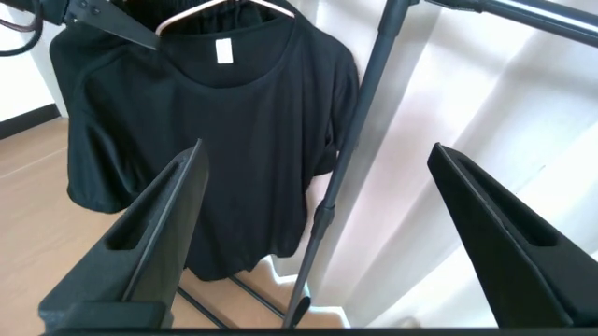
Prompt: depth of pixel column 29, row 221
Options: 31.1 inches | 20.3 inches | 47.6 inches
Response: 47.6 inches

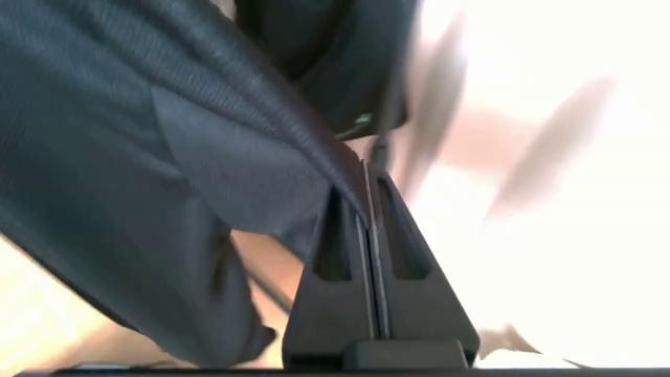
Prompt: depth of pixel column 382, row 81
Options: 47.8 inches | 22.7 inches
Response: 22.7 inches

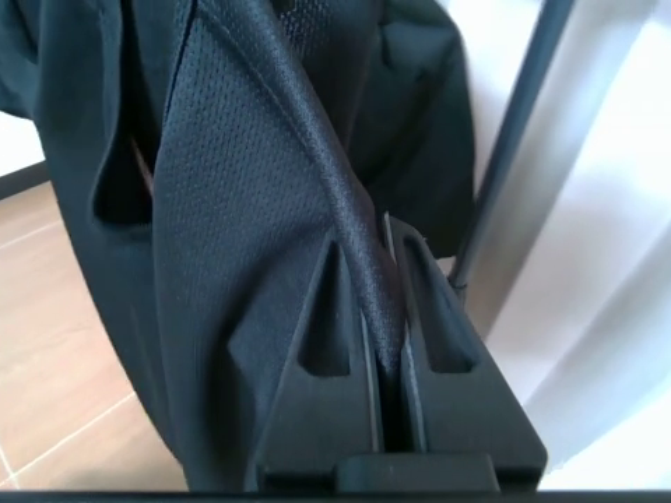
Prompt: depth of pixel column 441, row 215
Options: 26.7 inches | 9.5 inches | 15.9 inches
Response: 26.7 inches

